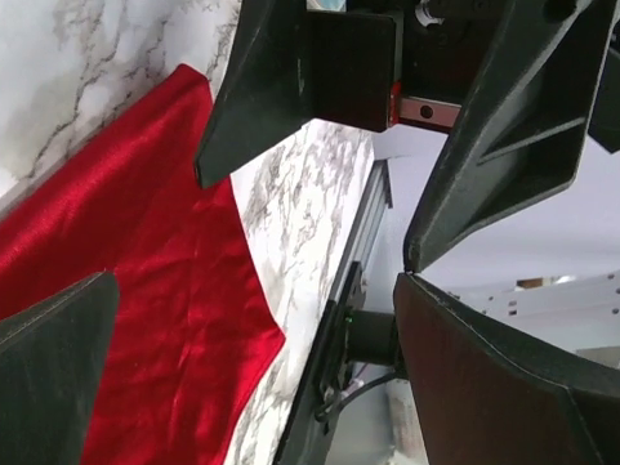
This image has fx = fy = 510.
> Find which of point (279, 311) and the napkin at pixel (154, 291) lies farther from the camera.
point (279, 311)
> Pick the farther one: point (186, 213) or point (43, 247).
point (186, 213)
> From the camera's point of view, is point (602, 104) or point (460, 424) farther away?
point (602, 104)
> What's the depth to point (342, 85)? Answer in inches.
8.9
> How far is point (469, 182) from me, looking through this camera? Answer in inches.
5.9
> Could you tell me how far apart point (602, 104) and the napkin at pixel (154, 291) really are? Answer in inches.
9.5
